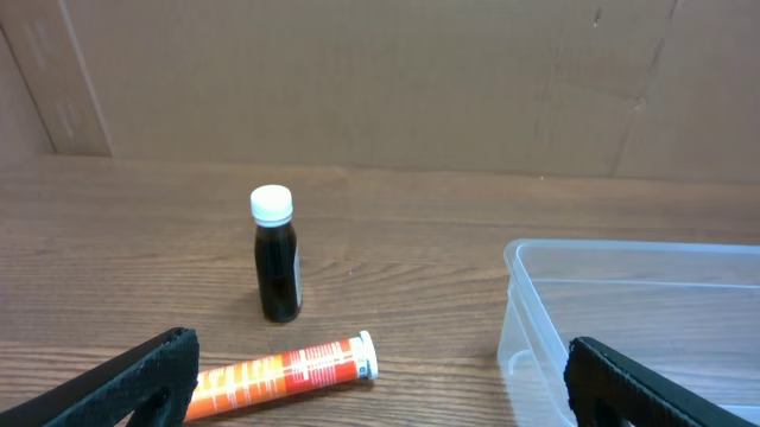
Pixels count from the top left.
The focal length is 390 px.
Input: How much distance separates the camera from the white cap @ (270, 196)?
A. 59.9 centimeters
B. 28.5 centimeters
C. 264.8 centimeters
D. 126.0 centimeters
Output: B
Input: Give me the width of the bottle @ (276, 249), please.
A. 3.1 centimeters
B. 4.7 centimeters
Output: A
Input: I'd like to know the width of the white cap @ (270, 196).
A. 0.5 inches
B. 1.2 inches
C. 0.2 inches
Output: B
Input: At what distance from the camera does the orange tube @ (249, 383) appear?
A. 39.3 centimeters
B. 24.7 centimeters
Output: B
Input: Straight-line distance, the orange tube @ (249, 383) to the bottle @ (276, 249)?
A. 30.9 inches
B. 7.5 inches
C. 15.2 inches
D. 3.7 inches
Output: D
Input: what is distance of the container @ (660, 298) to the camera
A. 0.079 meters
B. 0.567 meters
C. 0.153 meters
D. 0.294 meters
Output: D
